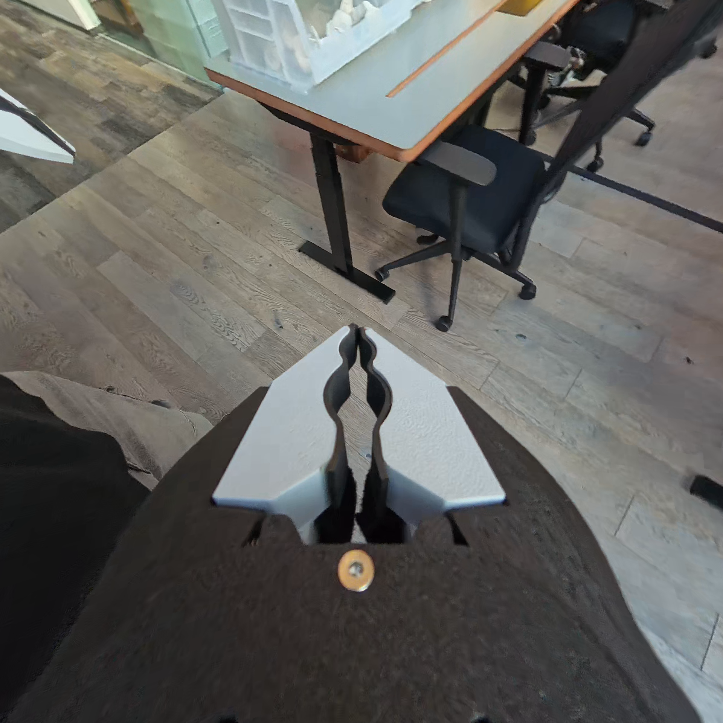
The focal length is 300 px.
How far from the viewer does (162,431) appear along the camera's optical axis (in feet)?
1.297

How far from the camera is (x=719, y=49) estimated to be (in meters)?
2.049

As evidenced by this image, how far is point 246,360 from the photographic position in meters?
1.355

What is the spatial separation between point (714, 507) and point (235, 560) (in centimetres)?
158.7

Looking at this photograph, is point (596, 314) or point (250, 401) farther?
point (596, 314)

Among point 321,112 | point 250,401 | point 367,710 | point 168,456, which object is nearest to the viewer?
point 367,710

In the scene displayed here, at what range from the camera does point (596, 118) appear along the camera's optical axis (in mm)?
697

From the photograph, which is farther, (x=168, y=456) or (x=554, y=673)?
(x=168, y=456)

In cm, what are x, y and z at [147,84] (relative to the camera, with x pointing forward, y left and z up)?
(243.7, 172.0, 222.8)

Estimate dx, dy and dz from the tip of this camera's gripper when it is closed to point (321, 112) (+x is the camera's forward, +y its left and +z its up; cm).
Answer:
(62.0, 10.1, 61.8)

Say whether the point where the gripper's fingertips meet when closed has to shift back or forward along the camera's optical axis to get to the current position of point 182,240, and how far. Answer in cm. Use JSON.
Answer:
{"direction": "forward", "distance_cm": 153.3}

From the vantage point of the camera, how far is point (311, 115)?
31.06 inches

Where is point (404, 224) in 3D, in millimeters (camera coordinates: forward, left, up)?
(1618, -230, 732)

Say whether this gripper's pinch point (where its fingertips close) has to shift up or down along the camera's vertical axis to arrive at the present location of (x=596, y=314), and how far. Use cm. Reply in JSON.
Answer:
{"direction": "up", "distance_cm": 18.7}

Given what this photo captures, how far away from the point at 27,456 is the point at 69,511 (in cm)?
5.0

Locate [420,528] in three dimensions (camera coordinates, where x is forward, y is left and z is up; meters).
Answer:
(0.059, -0.011, -0.032)

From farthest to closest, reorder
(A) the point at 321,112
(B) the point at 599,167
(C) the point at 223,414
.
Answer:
1. (B) the point at 599,167
2. (C) the point at 223,414
3. (A) the point at 321,112

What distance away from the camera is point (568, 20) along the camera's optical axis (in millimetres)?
1373

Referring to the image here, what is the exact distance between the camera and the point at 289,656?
41mm

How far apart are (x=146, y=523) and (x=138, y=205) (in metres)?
2.408

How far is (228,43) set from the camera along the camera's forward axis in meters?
0.853

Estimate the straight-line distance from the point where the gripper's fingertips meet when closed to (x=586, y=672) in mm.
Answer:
129

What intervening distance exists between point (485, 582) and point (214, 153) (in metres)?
2.592

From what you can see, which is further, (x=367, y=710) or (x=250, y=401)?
(x=250, y=401)

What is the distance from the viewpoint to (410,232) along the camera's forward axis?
62.50 inches

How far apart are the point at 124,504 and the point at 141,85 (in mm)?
3559

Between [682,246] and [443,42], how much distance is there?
4.742 feet
